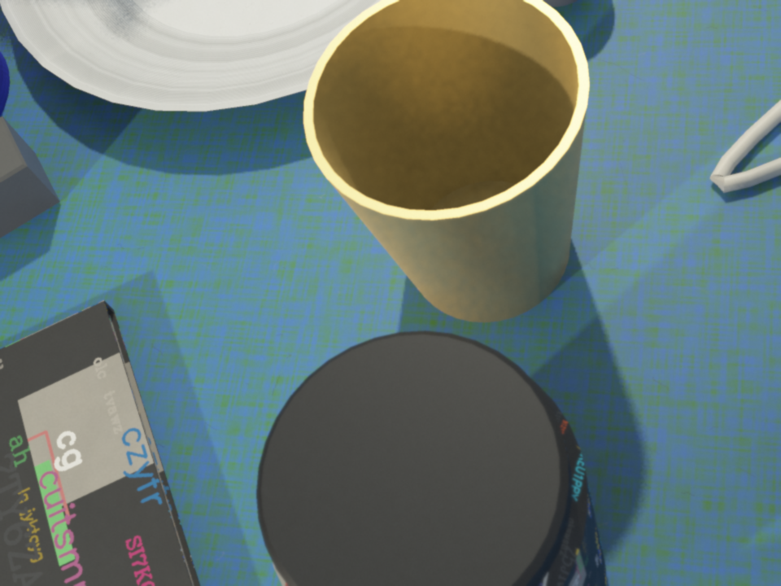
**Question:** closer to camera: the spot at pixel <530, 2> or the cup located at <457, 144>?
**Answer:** The spot at pixel <530, 2>.

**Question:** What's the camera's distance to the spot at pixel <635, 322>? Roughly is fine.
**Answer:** 17 inches.

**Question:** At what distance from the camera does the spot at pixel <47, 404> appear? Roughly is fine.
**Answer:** 18 inches.

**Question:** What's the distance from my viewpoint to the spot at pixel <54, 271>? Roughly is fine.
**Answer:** 20 inches.

